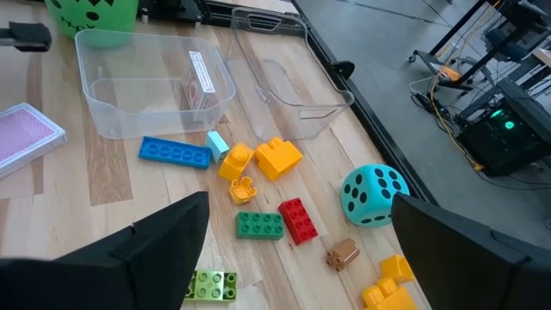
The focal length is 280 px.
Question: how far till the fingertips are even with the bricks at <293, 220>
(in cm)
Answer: 25.6

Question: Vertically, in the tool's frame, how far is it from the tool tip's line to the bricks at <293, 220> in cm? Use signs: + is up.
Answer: -17.7

